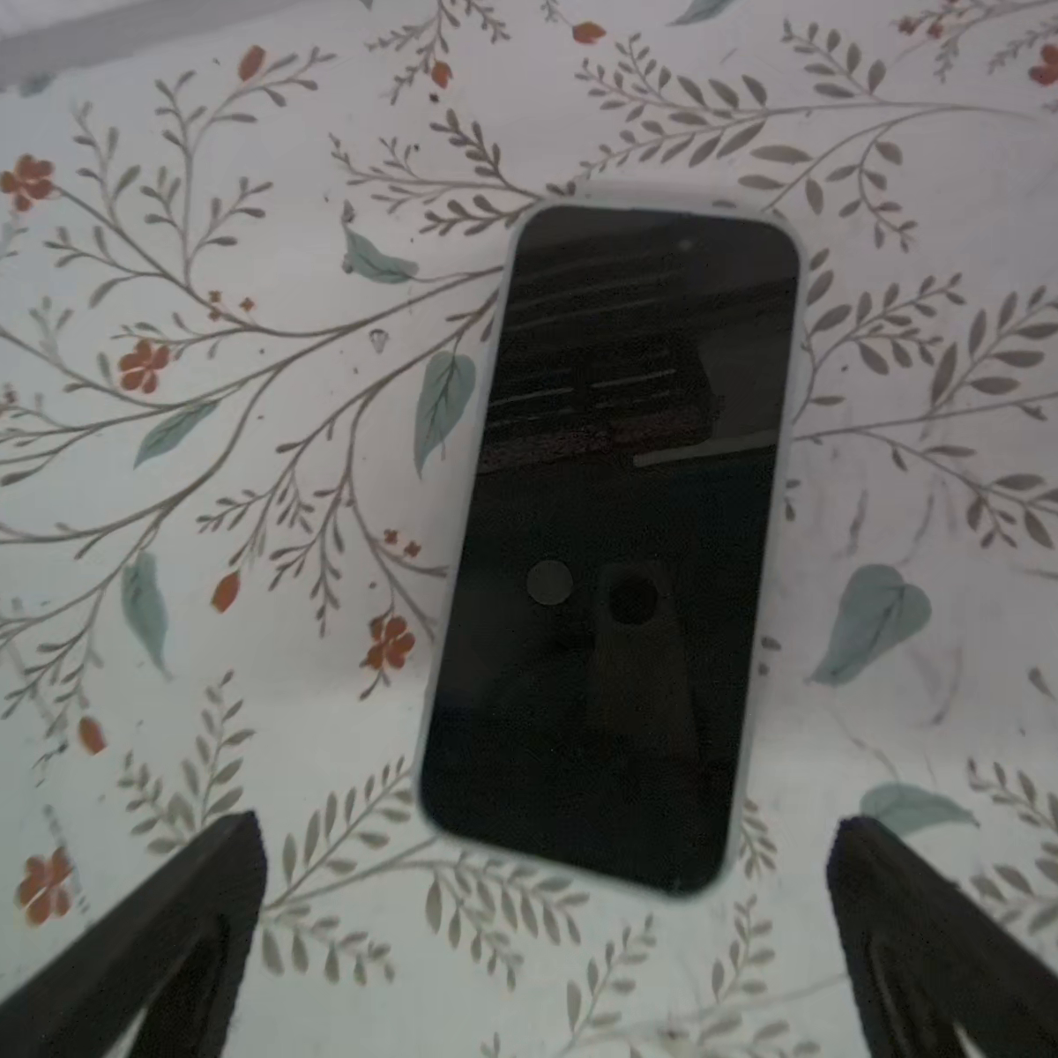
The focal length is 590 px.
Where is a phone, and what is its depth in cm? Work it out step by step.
Location: (583, 751)
Edges: (564, 863), (673, 212)
Size in pixels = √((673 - 564)² + (863 - 212)²) = 660 px
Real size ≈ 14.8 cm
Depth = focal length · real size / size in pixels = 590 · 14.8 / 660 = 13.2 cm
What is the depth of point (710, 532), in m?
0.138
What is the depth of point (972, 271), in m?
0.149
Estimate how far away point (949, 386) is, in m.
0.146
